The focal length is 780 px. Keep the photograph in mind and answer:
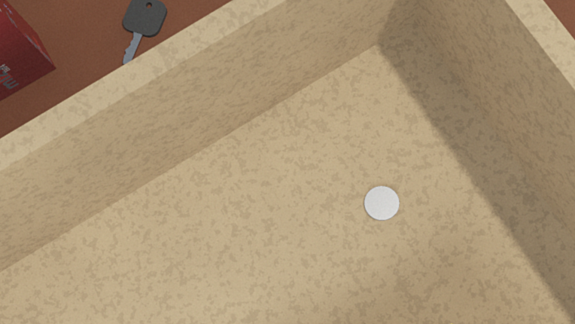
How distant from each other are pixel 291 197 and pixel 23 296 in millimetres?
164

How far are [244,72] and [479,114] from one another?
14.5 cm

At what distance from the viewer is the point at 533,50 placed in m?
0.344

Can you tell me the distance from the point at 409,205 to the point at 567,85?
0.131 metres

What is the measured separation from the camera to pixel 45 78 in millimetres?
480

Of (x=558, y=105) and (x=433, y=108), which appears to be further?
(x=433, y=108)

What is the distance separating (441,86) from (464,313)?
131 mm

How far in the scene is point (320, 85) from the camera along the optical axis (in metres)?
0.462

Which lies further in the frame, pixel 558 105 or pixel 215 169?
pixel 215 169

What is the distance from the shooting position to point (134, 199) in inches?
17.83

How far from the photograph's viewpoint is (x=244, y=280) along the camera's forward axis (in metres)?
0.436

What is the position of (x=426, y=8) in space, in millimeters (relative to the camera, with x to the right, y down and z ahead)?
(78, -86, 437)

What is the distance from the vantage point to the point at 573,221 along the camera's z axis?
0.414 m

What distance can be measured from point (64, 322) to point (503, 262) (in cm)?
24.8

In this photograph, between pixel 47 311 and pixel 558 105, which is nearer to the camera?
pixel 558 105

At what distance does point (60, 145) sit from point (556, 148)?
23.5 cm

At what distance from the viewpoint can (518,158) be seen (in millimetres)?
436

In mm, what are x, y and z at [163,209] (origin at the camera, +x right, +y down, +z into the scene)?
(-72, 27, 450)

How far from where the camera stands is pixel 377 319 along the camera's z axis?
1.395 feet

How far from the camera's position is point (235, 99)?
418 mm

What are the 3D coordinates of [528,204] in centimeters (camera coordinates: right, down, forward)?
(13.4, 2.4, 43.5)
